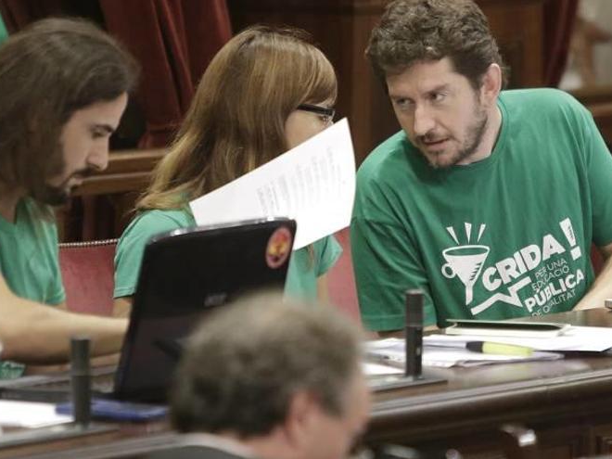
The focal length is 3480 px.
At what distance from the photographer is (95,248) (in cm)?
813

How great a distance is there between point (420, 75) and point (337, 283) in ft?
3.64

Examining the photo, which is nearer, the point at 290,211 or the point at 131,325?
the point at 131,325

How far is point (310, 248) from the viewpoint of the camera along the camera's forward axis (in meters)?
7.30

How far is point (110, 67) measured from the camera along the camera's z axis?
6143mm

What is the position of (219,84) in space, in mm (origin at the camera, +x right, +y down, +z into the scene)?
(-174, -291, 7007)

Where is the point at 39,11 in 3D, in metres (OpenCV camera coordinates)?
(-0.73, -0.59, 9.49)

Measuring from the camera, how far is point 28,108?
19.9 feet

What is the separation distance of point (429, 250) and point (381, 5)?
2.55 m

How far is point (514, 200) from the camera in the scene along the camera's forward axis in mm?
7990

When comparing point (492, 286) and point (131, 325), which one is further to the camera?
point (492, 286)

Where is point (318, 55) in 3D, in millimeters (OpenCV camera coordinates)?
(25, -352, 7028)

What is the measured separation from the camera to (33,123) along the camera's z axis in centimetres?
608

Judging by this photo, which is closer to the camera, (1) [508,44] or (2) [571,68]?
(1) [508,44]

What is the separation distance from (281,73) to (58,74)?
968 mm

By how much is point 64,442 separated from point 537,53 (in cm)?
619

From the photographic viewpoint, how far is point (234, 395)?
3756 mm

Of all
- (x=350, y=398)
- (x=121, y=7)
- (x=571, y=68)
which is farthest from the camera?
(x=571, y=68)

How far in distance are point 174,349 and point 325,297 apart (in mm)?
1978

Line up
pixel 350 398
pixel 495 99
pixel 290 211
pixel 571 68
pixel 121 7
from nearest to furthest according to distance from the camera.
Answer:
1. pixel 350 398
2. pixel 290 211
3. pixel 495 99
4. pixel 121 7
5. pixel 571 68

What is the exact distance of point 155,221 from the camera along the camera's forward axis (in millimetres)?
6835

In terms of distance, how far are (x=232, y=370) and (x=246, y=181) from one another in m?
2.81

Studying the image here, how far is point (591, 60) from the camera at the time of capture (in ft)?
44.2
